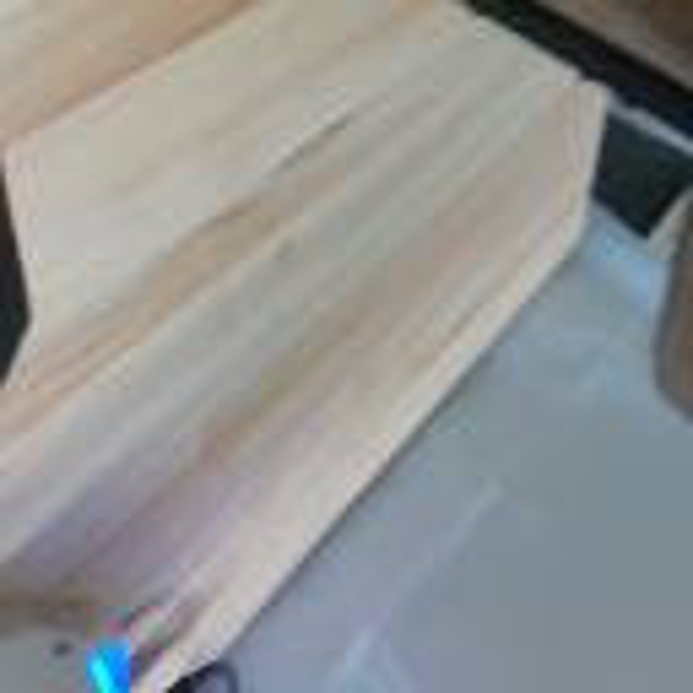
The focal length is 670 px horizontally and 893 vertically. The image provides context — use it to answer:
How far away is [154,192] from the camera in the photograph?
0.341 metres

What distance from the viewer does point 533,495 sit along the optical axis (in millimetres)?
660

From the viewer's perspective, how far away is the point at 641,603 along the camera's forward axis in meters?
0.615

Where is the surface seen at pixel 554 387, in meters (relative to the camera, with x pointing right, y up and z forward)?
(0.220, -0.034, 0.710)

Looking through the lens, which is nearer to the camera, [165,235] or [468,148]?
[165,235]

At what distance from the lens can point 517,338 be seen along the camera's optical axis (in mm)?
739

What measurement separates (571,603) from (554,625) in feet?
0.076

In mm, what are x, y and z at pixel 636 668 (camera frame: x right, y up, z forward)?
(253, -213, 591)

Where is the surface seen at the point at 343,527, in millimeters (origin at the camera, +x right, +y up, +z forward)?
(-4, -133, 647)

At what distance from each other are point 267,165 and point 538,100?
1.013ft

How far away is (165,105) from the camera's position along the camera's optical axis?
0.327m

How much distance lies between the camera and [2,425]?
32.4 centimetres

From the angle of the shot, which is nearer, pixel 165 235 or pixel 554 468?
pixel 165 235

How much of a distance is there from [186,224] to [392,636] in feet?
1.202

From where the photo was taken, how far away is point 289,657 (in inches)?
23.35

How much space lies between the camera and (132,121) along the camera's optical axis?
31.8cm

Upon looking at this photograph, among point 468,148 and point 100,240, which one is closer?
point 100,240

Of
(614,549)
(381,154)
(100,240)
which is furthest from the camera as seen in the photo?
(614,549)

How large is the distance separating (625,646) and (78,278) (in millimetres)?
518

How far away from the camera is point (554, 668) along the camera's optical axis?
592 mm

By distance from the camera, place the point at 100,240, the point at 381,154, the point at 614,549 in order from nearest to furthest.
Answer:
the point at 100,240, the point at 381,154, the point at 614,549

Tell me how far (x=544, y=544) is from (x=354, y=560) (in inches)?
7.13

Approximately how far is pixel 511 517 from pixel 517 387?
4.39 inches
